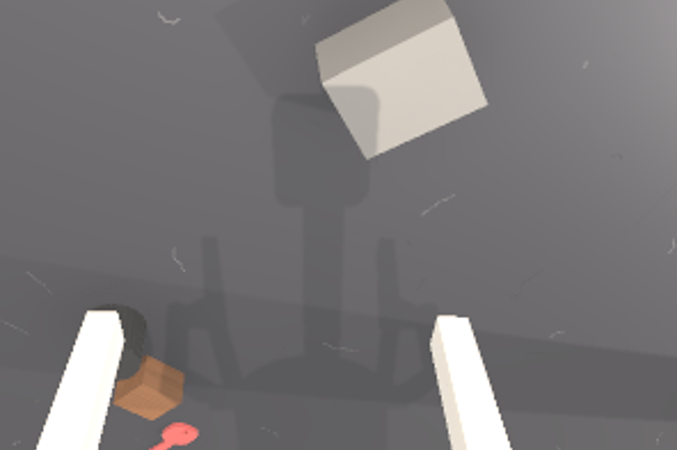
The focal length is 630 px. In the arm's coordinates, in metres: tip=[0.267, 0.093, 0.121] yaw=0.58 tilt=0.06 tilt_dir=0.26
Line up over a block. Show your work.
Block: at (399, 71)
Spot straight below the gripper: (263, 38)
Offset right in the image ≈ 0.044 m
Offset up in the image ≈ 0.001 m
Image right, in the arm's axes = (cos(yaw), sin(yaw)) = (cos(0.58), sin(0.58)) = (0.836, 0.548)
Image up, in the arm's axes = (-sin(yaw), cos(yaw)) = (-0.548, 0.836)
Move = offset right × image right + offset up × image up = 0.044 × (0.836, 0.548) + 0.001 × (-0.548, 0.836) = (0.036, 0.025) m
New position = tip + move = (0.267, 0.093) + (0.036, 0.025) = (0.303, 0.118) m
Length of the move = √(0.036² + 0.025²) = 0.044 m
Lined up already (within 0.02 m)? 0.044 ≥ 0.02, so no
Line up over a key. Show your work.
Key: at (172, 437)
Spot straight below the gripper: (263, 38)
Offset right in the image ≈ -0.060 m
Offset up in the image ≈ -0.273 m
Image right, in the arm's axes = (cos(yaw), sin(yaw)) = (cos(0.58), sin(0.58)) = (0.836, 0.548)
Image up, in the arm's axes = (-sin(yaw), cos(yaw)) = (-0.548, 0.836)
Move = offset right × image right + offset up × image up = -0.060 × (0.836, 0.548) + (-0.273) × (-0.548, 0.836) = (0.099, -0.261) m
New position = tip + move = (0.267, 0.093) + (0.099, -0.261) = (0.366, -0.168) m
Length of the move = √(0.099² + (-0.261)²) = 0.279 m
Lined up already (within 0.02 m)? 0.279 ≥ 0.02, so no
